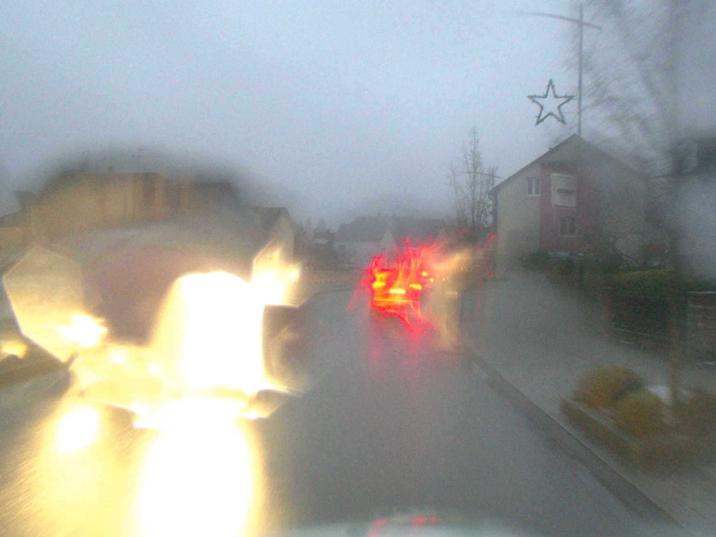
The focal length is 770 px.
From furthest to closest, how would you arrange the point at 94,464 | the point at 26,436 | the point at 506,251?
the point at 506,251 > the point at 26,436 > the point at 94,464

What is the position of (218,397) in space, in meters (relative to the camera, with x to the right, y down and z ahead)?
(-1.84, 1.62, 10.23)

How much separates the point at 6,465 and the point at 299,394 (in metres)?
3.89

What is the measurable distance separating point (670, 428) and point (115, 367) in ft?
22.5

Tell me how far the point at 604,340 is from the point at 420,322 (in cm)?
871

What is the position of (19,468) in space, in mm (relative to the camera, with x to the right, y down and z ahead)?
(-2556, 1437, 5881)

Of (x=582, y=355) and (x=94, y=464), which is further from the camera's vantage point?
(x=582, y=355)

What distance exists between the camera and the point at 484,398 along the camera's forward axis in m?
9.22

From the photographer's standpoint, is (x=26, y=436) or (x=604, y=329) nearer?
(x=26, y=436)

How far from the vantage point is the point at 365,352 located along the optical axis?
1398 centimetres

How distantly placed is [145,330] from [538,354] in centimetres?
709

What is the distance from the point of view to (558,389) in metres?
9.87

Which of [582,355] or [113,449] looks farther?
[582,355]

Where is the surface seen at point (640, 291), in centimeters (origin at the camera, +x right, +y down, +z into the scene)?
(629, 48, 1709)

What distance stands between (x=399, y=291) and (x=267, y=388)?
1549 centimetres

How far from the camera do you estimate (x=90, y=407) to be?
325 inches

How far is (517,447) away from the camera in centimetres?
685

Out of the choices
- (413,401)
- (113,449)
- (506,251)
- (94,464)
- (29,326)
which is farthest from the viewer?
(506,251)

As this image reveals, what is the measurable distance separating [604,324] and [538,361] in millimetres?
6980

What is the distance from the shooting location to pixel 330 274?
5156cm

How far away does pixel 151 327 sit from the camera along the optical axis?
1031 cm

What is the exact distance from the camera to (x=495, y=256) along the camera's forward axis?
180 feet

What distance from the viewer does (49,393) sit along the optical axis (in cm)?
968
